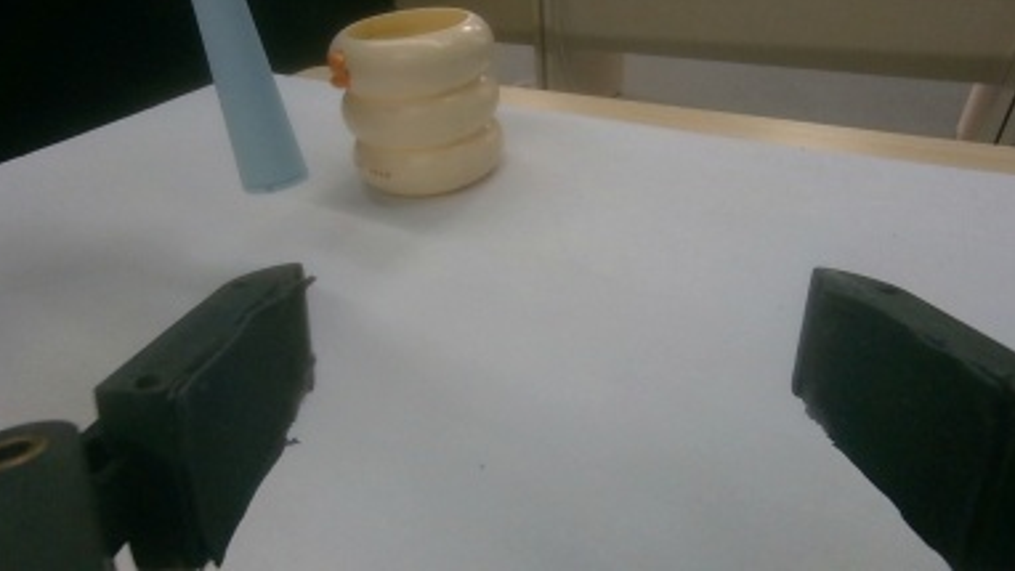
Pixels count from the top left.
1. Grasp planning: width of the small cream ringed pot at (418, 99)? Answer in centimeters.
The small cream ringed pot at (418, 99) is approximately 9.6 cm in width.
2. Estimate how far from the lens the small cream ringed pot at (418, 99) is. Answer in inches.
The distance from the camera to the small cream ringed pot at (418, 99) is 13.4 in.
